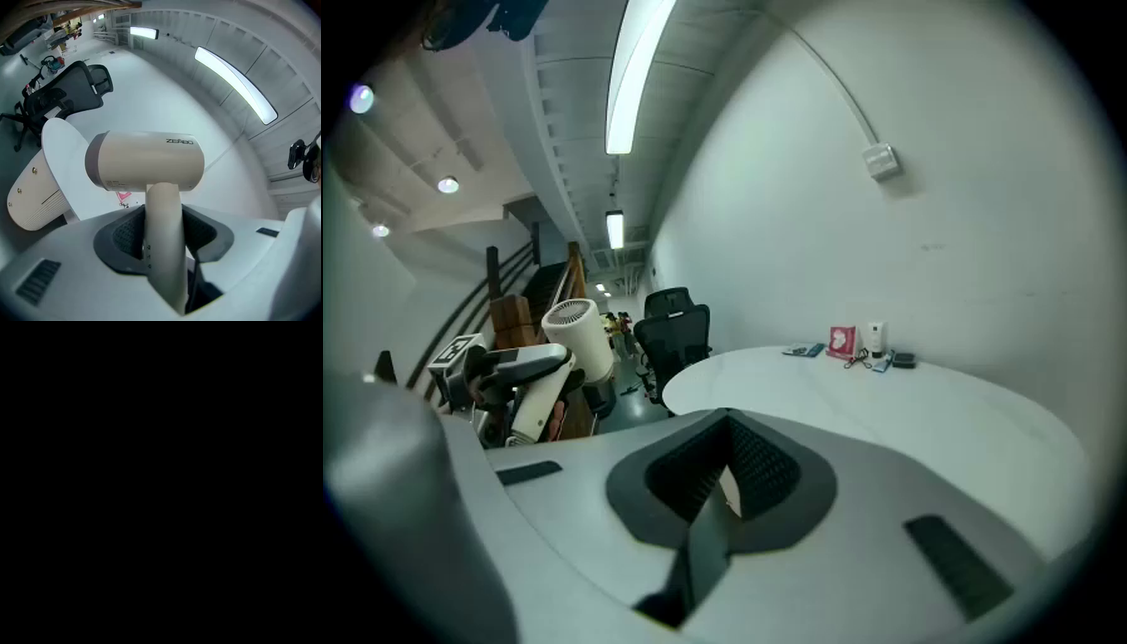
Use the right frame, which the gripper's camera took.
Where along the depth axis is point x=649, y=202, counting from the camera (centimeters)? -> 233.7 centimeters.
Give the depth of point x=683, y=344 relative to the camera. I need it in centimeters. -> It's roughly 122.4 centimeters from the lens.
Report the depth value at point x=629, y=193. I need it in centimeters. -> Somewhere near 200.8 centimeters.
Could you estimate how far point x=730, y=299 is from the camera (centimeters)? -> It's about 125.7 centimeters away.
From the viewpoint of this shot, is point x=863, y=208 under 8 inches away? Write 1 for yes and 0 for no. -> 0
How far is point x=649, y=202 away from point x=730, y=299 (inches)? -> Roughly 85.3 inches.
